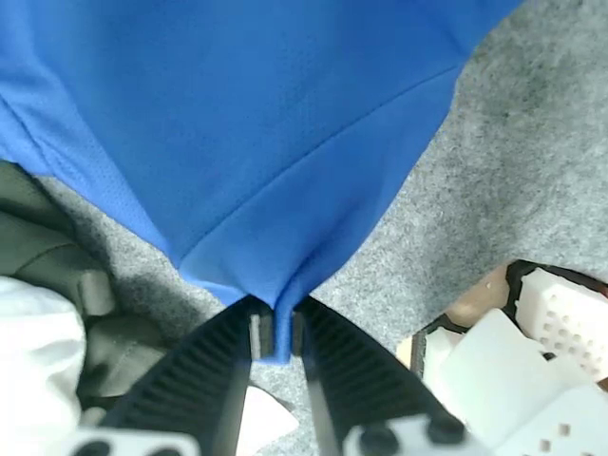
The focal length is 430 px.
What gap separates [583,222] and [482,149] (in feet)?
0.233

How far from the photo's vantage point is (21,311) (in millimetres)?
133

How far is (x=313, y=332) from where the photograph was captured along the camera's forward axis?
0.369ft

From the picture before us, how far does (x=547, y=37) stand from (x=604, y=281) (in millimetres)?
135

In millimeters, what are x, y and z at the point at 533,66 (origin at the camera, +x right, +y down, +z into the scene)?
(89, -62, 165)

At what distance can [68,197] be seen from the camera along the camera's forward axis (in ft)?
0.526

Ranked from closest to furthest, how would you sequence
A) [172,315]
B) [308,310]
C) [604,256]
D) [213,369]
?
[213,369] < [308,310] < [172,315] < [604,256]

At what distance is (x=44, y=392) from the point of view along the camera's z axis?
0.448ft

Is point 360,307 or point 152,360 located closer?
point 152,360

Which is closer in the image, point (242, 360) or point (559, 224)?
point (242, 360)

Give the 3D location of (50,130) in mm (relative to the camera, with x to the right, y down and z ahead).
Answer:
(-78, -30, 133)

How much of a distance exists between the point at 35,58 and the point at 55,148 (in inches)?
1.04

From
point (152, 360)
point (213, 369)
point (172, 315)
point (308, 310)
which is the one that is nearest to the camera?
point (213, 369)

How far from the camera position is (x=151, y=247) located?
6.90 inches

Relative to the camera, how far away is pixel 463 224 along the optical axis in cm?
19.5

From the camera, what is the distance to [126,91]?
0.421 ft

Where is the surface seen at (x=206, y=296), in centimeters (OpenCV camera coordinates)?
(-4.2, 3.0, 19.1)

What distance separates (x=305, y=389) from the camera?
22.7cm

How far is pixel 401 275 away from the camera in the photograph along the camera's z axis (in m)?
0.200

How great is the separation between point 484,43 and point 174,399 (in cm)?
15.5

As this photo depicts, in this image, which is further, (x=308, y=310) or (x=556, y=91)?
(x=556, y=91)

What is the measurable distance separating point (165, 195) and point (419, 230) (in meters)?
0.111

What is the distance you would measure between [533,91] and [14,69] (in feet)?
0.597
